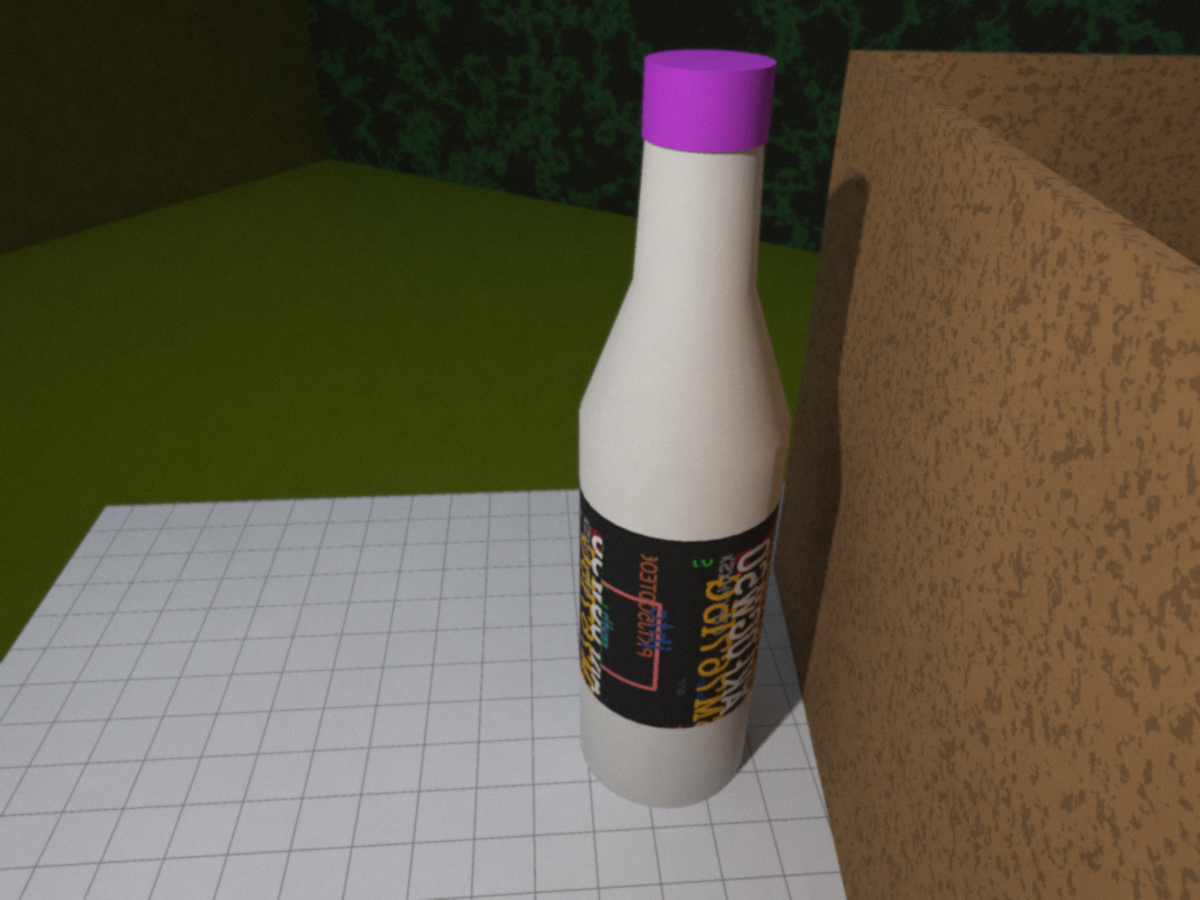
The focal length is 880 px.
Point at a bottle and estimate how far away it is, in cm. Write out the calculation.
Position in the image: (682, 449)
Edge pixels: (580, 427), (789, 430)
Size in the image = √((789 - 580)² + (430 - 427)²) = 209 px
Actual size ≈ 5.7 cm
Depth = focal length × actual size / size in the image = 880 × 5.7 / 209 = 24.0 cm
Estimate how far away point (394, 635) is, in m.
0.37
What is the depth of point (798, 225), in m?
3.25
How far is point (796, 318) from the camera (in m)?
2.75
